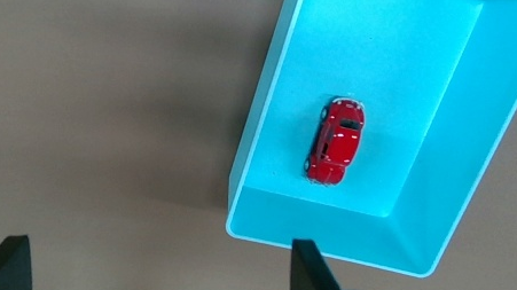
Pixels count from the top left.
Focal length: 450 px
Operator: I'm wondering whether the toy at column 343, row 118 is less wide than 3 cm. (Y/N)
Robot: N.
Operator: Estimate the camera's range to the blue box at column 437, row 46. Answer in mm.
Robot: Approximately 516 mm.
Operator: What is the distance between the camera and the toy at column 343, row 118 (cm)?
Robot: Approximately 51.0 cm.
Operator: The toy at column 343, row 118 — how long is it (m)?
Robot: Approximately 0.107 m.
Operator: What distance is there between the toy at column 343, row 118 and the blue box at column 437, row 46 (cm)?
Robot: Approximately 14.1 cm.
